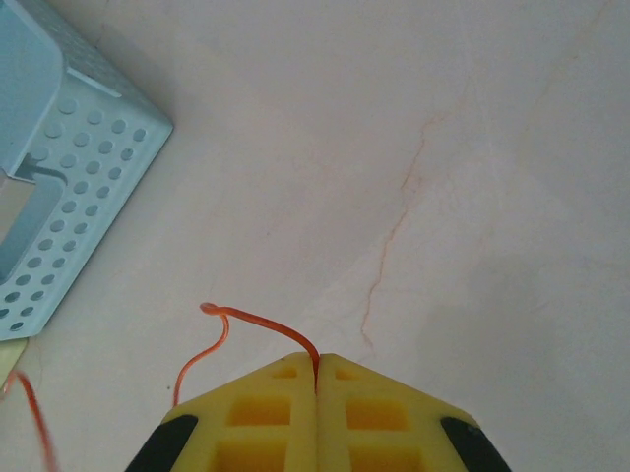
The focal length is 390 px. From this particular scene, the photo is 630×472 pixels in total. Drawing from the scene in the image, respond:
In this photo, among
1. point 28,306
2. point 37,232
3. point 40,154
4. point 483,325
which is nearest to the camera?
point 483,325

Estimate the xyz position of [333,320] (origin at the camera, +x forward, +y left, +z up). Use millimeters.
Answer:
(195, -10, -42)

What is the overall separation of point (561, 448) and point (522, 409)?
0.060 feet

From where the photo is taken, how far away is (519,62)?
0.171 metres

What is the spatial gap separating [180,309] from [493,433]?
178 mm

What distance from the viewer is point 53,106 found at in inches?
7.05

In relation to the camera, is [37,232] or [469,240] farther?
[37,232]

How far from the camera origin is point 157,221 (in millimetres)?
253

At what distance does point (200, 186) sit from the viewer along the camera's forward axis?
0.789 feet

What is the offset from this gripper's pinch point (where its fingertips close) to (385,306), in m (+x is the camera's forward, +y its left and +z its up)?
(0.091, -0.033, 0.000)

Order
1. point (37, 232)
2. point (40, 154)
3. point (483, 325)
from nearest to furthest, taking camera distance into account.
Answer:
point (483, 325)
point (40, 154)
point (37, 232)

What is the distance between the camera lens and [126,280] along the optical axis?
0.850 ft

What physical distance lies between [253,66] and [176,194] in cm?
9.3

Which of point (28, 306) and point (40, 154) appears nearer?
point (40, 154)

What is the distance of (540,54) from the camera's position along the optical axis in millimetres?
168

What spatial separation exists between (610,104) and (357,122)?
4.24 inches

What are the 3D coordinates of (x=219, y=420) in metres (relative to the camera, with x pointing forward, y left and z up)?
(0.063, 0.015, -0.030)

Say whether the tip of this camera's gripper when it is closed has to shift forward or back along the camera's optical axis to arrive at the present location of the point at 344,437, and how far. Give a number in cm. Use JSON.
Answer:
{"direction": "back", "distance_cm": 3.5}

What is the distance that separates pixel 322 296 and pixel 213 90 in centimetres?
14.8

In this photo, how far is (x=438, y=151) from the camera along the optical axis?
182mm

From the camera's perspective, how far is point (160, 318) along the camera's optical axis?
24.3 centimetres

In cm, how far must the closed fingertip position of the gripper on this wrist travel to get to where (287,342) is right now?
11.3

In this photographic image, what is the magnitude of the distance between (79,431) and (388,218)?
25.4cm

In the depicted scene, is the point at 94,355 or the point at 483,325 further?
the point at 94,355

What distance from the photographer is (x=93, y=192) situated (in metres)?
0.234

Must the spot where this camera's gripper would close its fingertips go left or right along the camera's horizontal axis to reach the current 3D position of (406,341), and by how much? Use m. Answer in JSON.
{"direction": "right", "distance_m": 0.042}

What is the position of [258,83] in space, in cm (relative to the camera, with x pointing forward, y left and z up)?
(23.0, 3.3, 9.1)
